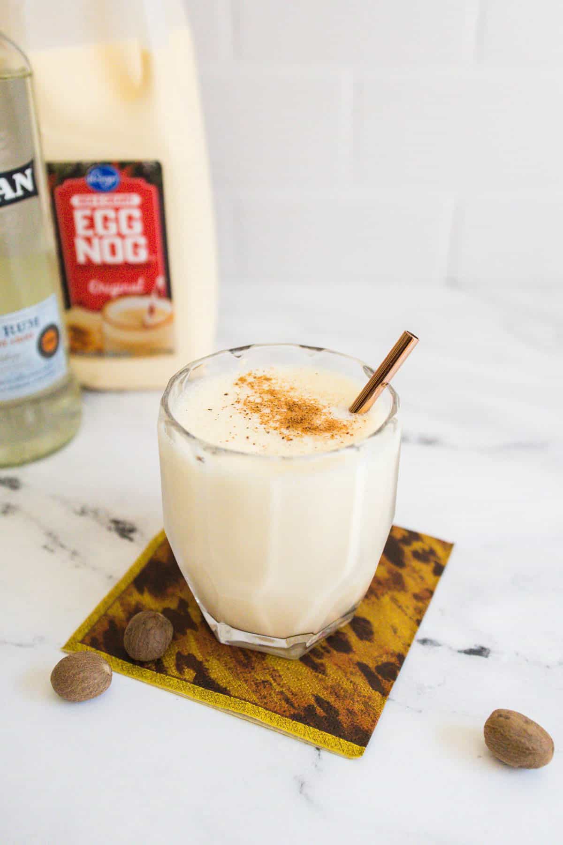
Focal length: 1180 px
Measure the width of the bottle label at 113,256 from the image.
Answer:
54 mm.
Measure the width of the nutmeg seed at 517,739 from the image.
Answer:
17 mm.
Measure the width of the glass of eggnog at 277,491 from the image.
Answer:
84 mm.
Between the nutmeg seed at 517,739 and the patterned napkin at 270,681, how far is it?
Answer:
92 mm.
